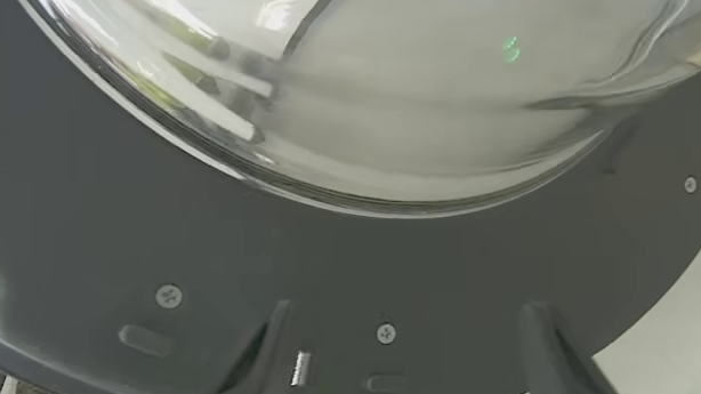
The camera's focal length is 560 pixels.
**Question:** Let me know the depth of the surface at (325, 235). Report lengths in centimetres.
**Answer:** 18.9

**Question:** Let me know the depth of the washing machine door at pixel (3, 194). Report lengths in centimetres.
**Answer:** 15.9

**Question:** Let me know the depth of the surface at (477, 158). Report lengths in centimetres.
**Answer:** 19.8

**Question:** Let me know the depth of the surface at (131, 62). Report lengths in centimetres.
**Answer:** 16.7

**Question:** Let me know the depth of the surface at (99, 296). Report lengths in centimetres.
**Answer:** 16.7

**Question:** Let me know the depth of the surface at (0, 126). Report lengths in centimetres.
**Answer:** 15.9

